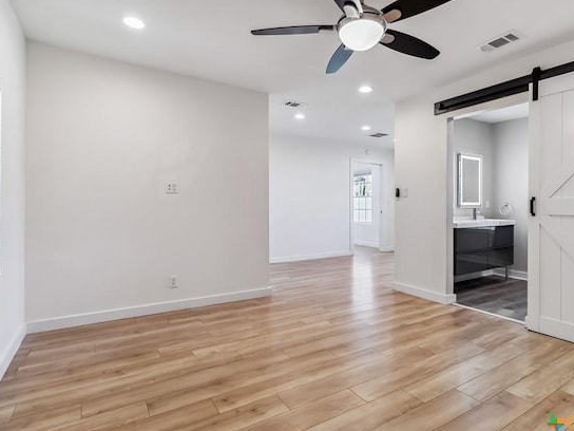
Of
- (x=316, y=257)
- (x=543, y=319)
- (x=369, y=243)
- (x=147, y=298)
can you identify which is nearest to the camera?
(x=543, y=319)

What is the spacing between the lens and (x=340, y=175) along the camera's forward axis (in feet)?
23.9

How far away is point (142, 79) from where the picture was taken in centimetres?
339

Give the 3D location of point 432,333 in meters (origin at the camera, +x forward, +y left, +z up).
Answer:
(2.82, -1.28, -1.04)

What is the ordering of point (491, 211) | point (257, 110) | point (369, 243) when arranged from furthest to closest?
point (369, 243) → point (491, 211) → point (257, 110)

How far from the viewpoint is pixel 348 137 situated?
6.78 meters

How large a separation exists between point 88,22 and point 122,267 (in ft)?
7.01

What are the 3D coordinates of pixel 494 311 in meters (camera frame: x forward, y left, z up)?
(3.41, -2.23, -1.03)

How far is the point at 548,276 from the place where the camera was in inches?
109

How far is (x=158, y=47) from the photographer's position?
9.71 ft

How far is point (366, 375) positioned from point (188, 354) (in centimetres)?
133

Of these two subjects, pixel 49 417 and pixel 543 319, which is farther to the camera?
pixel 543 319

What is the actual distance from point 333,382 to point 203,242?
2.22 m

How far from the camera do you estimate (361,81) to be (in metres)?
3.64

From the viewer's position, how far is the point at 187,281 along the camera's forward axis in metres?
3.62

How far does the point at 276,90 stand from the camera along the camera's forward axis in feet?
13.0

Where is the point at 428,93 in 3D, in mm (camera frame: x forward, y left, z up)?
(3898, -1725, 1475)

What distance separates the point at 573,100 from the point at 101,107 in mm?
4177

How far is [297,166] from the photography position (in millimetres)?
6720

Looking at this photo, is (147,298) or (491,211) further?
(491,211)

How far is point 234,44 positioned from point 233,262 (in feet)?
7.54

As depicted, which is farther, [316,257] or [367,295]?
[316,257]

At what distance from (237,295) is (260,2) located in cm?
294
